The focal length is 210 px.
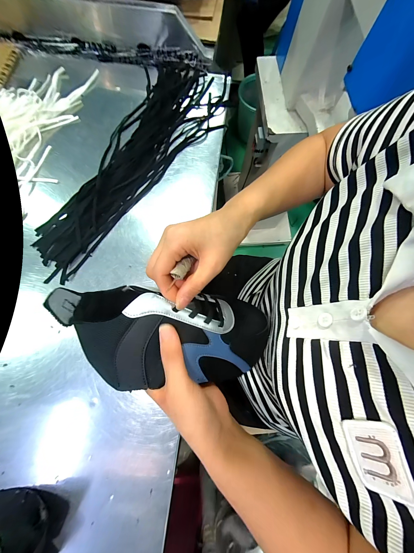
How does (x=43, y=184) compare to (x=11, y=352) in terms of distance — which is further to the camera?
(x=43, y=184)

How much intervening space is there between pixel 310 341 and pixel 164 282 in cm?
14.6

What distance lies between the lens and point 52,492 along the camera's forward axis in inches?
12.13

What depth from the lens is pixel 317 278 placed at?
0.633 feet

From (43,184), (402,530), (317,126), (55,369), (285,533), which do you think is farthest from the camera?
(317,126)

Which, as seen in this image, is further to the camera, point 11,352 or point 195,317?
point 11,352

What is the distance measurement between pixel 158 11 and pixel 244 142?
963mm

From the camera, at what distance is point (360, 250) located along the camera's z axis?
0.171 meters

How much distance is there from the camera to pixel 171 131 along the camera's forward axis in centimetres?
43.8

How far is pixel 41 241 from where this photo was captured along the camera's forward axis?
0.388m

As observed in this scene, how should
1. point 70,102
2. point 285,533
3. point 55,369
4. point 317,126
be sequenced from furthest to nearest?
point 317,126, point 70,102, point 55,369, point 285,533

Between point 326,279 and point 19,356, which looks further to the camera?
point 19,356

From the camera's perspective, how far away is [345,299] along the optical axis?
0.172 metres

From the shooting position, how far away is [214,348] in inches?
9.42

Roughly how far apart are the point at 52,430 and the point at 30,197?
41.4 centimetres

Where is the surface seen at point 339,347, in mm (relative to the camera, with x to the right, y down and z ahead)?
(101, 54, 163)

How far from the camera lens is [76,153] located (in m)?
0.436

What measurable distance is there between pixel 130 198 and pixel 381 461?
46.0cm

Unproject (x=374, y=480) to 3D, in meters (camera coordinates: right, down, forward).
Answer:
(0.106, 0.129, 0.135)

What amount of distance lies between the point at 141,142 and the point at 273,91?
0.482 m

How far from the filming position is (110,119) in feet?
1.489

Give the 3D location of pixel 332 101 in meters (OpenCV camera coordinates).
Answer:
(0.339, -0.474, 0.578)

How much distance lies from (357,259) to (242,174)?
1.232 meters
